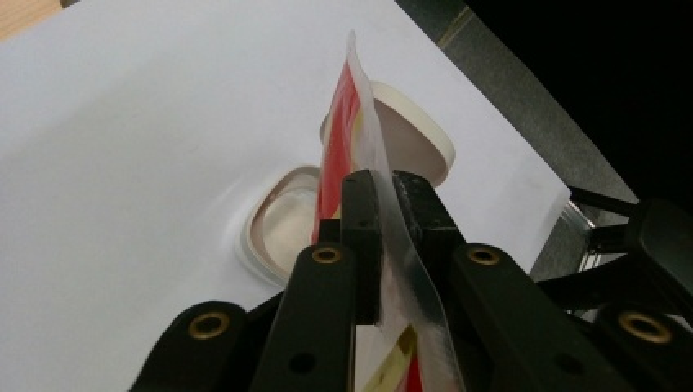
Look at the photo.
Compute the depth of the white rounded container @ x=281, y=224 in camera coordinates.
32.2 cm

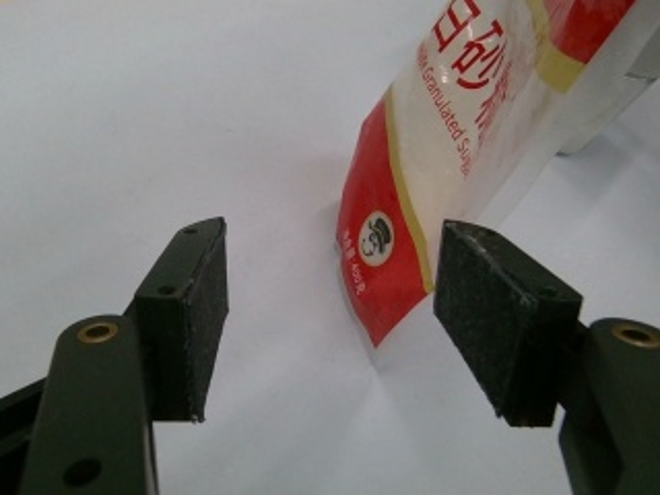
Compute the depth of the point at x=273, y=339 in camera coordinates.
19.0 cm

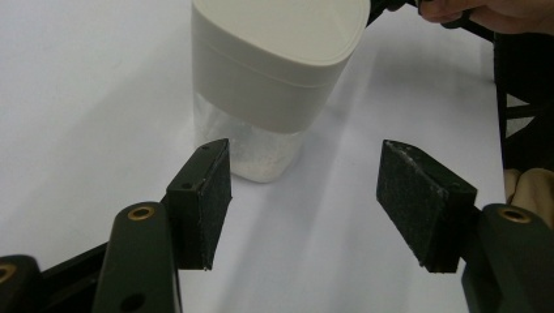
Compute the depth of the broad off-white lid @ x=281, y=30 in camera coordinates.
11.8 cm

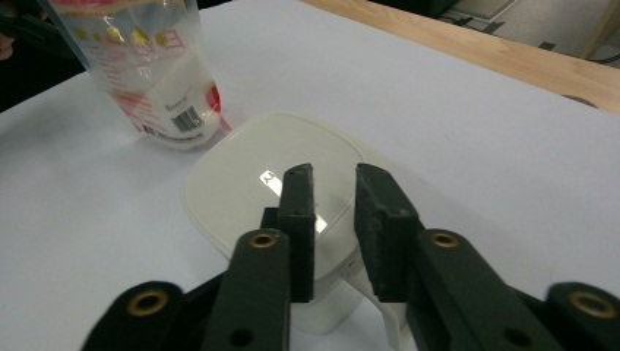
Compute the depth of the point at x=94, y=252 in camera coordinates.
27.1 cm

